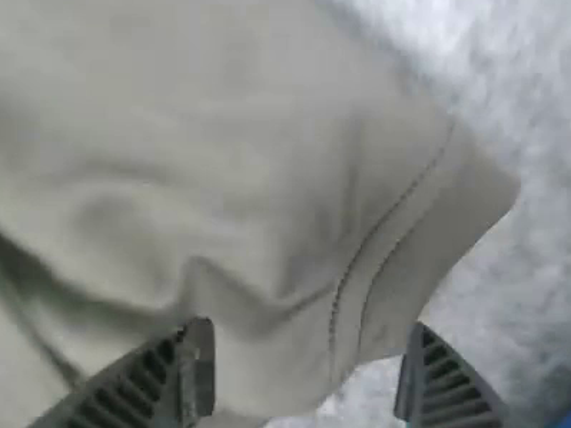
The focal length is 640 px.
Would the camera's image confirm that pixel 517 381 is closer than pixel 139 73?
No

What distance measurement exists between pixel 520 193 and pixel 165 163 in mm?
101

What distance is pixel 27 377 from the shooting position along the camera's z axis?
0.591ft

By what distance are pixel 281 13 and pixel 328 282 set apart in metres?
0.074

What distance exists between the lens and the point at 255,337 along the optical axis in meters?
0.185

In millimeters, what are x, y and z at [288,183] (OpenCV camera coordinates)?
(1, -8, 171)

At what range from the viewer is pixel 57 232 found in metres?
0.164

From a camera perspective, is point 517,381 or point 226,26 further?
point 517,381

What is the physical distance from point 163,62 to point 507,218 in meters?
0.106

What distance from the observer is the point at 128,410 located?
0.099m

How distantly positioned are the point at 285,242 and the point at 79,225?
0.054m

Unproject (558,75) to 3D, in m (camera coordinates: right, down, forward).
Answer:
(0.075, -0.038, 0.181)

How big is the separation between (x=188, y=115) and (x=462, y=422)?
103mm

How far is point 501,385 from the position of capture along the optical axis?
0.202 m

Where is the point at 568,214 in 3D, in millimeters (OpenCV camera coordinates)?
(82, 0, 192)

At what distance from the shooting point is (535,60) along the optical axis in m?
0.180

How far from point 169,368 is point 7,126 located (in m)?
0.087

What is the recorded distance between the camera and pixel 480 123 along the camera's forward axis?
0.182 meters

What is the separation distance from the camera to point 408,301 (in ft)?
0.620

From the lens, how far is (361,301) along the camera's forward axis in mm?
186

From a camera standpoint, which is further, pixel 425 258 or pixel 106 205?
pixel 425 258
